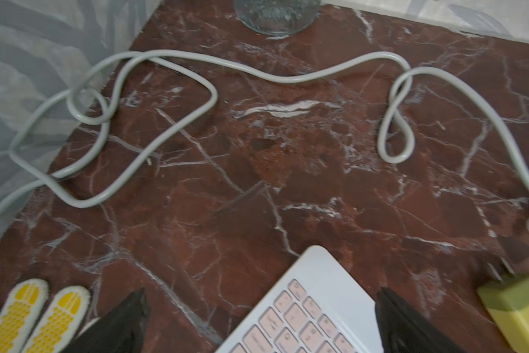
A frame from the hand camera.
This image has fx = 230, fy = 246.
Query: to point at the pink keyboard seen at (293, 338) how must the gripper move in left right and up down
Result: 25 millimeters right and 104 millimeters down, roughly.
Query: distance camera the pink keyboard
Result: Around 181 millimeters.
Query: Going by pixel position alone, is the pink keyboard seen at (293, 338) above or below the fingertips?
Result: The pink keyboard seen at (293, 338) appears below the fingertips in the photo.
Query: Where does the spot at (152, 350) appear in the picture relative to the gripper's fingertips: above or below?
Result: The spot at (152, 350) appears below the gripper's fingertips in the picture.
